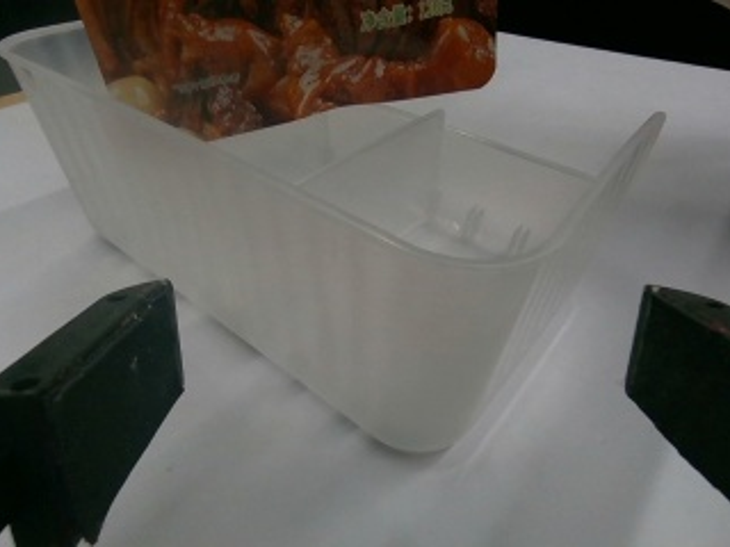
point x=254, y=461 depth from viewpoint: 0.167 m
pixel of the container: x=350, y=283
